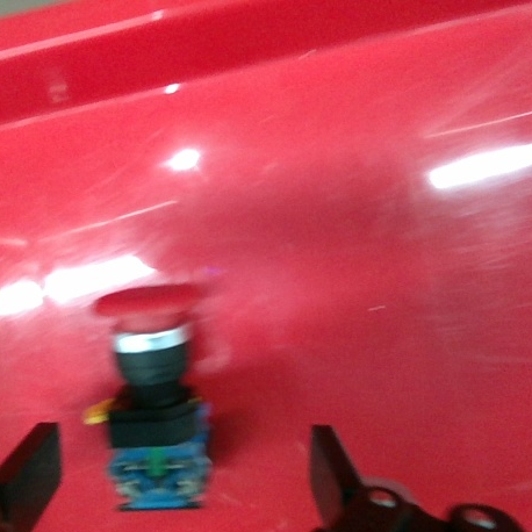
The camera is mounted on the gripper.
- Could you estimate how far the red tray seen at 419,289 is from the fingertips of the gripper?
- 11 cm
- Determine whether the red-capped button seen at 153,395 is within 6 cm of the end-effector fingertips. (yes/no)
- Yes
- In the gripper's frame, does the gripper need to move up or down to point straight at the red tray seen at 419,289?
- Up
